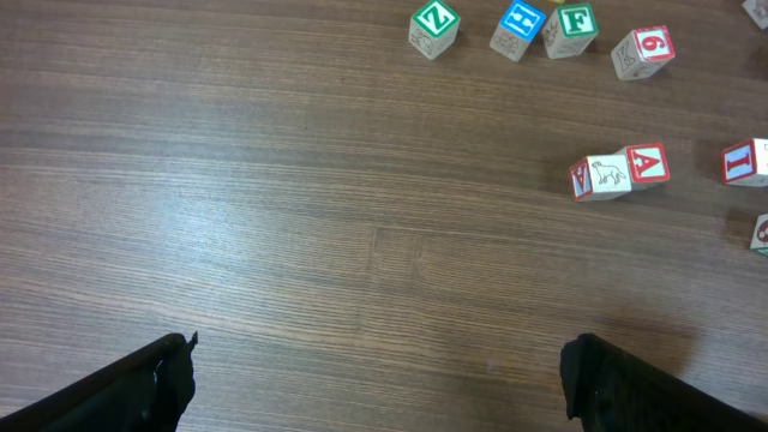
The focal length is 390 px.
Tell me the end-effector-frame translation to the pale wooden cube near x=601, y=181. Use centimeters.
right by 16.1, then down by 3.1, then forward by 20.1

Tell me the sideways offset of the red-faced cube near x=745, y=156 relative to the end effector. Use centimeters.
right by 28.0

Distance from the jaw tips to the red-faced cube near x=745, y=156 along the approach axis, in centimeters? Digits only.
22.0

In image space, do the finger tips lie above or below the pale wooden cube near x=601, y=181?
below

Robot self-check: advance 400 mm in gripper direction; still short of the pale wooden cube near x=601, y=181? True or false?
false

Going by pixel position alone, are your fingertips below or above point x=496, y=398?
above

